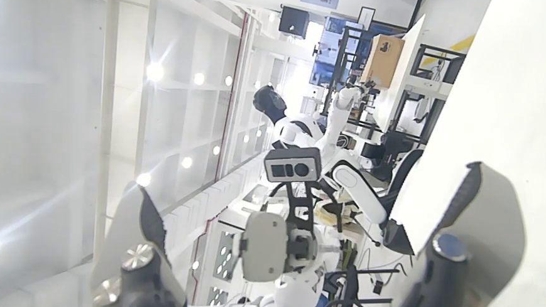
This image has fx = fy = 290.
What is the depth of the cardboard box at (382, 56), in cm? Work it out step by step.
Real size ≈ 26.9 cm
Endpoints: (375, 83), (389, 36)
Apparent size = sqrt((389 - 375)^2 + (83 - 36)^2) = 49 px
Depth = focal length * real size / apparent size = 290 * 26.9 / 49 = 159.2 cm
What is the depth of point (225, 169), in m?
6.51
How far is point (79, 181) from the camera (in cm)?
422.7
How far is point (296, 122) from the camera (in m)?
1.85
